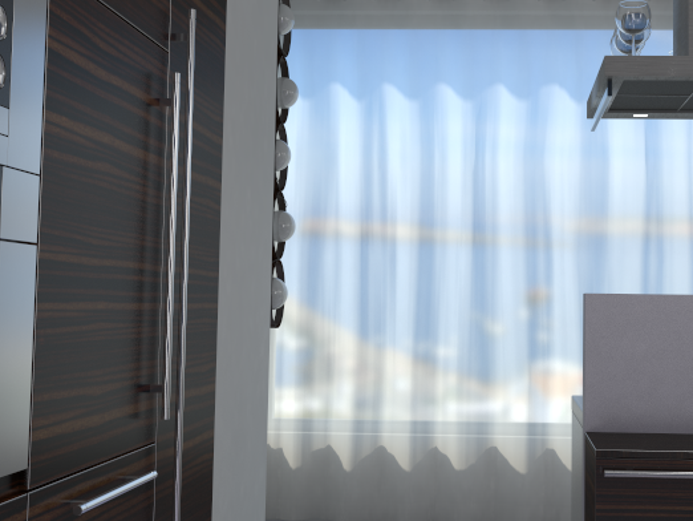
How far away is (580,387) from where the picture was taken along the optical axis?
6615mm

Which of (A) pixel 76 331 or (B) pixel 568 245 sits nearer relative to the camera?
(A) pixel 76 331

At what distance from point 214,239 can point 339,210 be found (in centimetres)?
335

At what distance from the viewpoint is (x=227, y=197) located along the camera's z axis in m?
4.03

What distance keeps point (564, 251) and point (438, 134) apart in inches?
39.5

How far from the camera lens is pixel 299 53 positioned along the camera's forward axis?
6.94 meters

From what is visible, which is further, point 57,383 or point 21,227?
point 57,383

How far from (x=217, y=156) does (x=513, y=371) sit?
11.5ft

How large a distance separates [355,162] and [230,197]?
287 cm

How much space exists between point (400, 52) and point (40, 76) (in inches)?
188

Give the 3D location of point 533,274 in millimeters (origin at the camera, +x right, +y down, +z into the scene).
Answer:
(1073, 81, 6719)

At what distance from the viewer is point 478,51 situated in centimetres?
681

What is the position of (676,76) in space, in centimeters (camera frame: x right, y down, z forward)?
(110, -62, 384)

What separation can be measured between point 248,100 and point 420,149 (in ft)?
8.61

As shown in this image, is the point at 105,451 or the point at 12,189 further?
the point at 105,451

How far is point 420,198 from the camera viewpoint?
6805 millimetres

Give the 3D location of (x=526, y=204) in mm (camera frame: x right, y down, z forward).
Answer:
(1037, -325, 6729)

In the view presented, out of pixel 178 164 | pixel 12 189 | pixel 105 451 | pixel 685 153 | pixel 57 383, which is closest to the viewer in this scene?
pixel 12 189

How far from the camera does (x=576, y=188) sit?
263 inches

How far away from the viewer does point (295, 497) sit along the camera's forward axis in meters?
6.83

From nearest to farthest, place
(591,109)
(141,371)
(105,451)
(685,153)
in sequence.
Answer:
(105,451)
(141,371)
(591,109)
(685,153)

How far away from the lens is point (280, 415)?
6.92m

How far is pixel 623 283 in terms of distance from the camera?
6667mm
